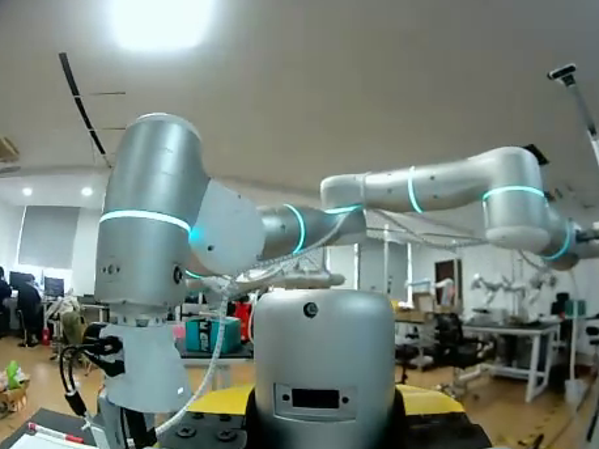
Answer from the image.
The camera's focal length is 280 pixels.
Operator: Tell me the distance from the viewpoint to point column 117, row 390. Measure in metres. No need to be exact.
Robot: Close to 0.17 metres.
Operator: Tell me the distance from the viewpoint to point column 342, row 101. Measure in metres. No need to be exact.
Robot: Close to 2.23 metres.
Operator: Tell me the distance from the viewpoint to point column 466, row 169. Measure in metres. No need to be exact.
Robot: Close to 0.44 metres.
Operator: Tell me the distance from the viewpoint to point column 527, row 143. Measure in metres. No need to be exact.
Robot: Close to 2.12 metres.
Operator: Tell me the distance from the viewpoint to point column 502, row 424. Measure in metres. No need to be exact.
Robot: Close to 1.27 metres.
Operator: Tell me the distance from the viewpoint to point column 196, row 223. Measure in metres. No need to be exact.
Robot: Close to 0.29 metres.
